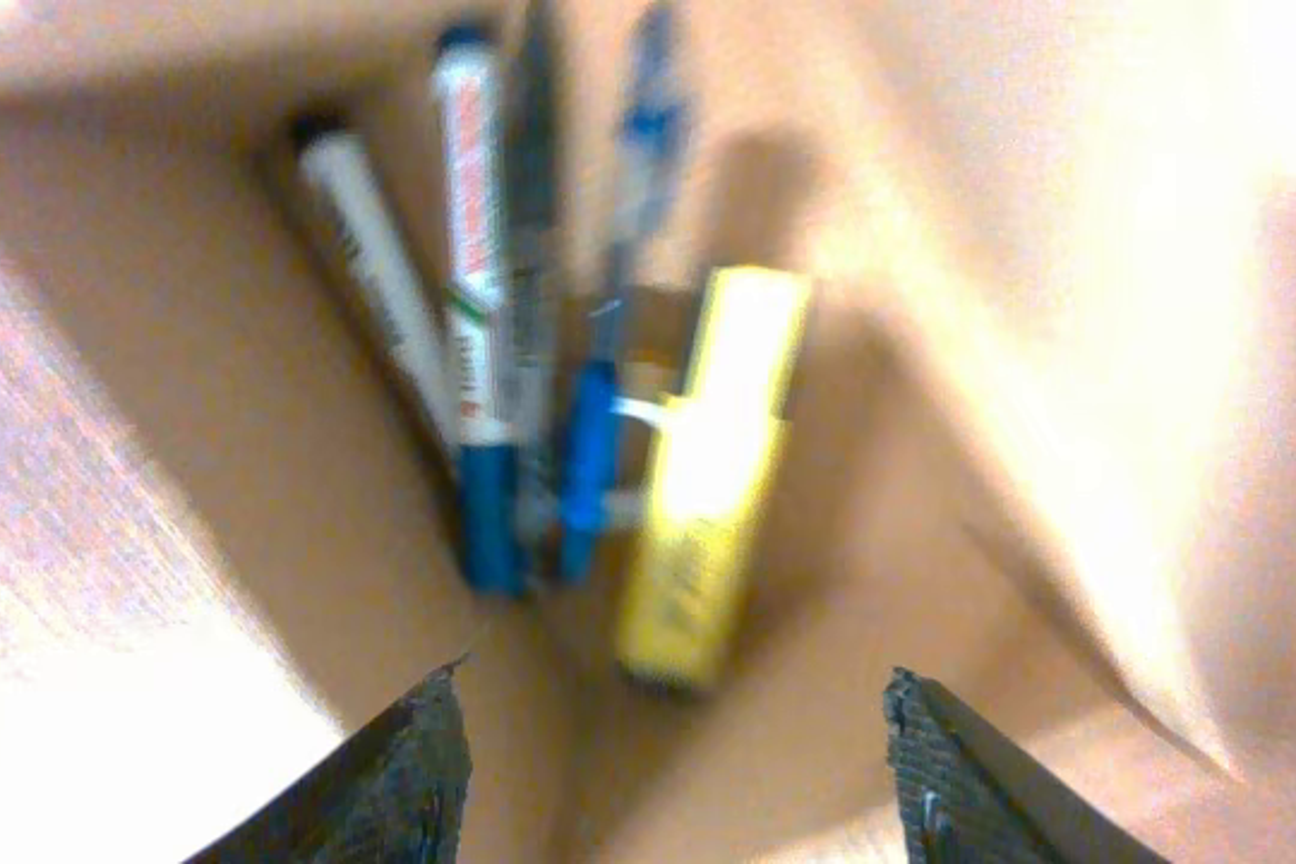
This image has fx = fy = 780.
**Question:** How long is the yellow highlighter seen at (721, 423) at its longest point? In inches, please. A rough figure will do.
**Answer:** roughly 5in

